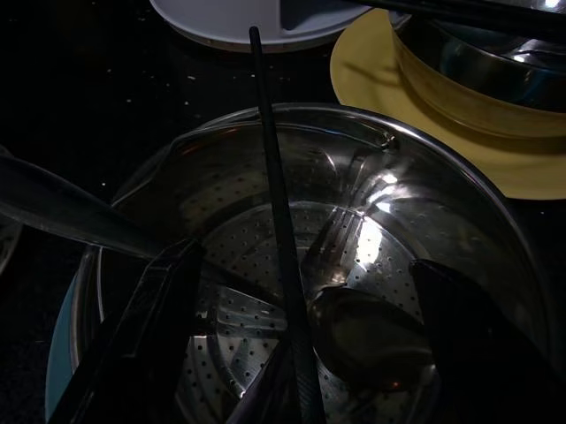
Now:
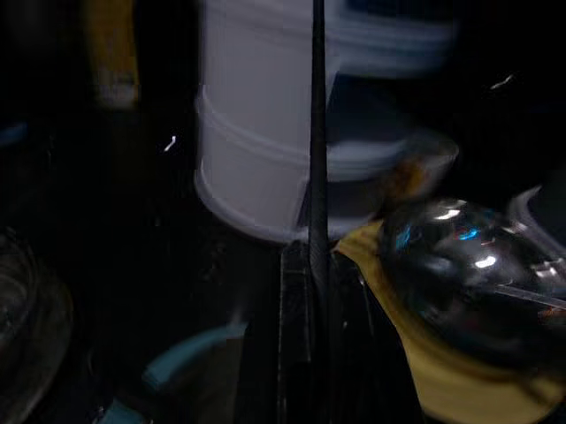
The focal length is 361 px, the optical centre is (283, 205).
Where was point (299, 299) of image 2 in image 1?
on the gripper
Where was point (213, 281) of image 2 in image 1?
[197, 114]
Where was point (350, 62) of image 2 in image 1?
out of view
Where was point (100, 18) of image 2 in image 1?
out of view
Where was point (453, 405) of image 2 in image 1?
[515, 181]
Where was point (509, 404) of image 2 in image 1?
out of view
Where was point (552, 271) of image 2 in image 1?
out of view
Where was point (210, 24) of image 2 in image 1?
out of view
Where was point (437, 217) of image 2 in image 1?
out of view
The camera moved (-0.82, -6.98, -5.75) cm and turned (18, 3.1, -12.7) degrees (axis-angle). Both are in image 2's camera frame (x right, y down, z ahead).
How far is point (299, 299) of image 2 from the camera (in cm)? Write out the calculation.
In image 1: it moves with the camera, so can't triangulate
Depth ~ 7.5 cm
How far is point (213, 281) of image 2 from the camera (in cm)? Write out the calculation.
In image 1: (197, 114)
Lens distortion: small
Corrected for the turn = (197, 114) rotated by (-18, -3.1, 12.7) degrees = (189, 210)
Shift in y = 210 - 281 = -71 px
Pixels from centre = 210 - 205 = 5 px
Depth = (focal length * move down - pixels from centre * move ahead) / shift = (361 * (-6.98) - 5 * (-5.75)) / (-71) = (-2519.78 - (-28.75)) / (-71) = -2491.03 / (-71) = 35.1 cm
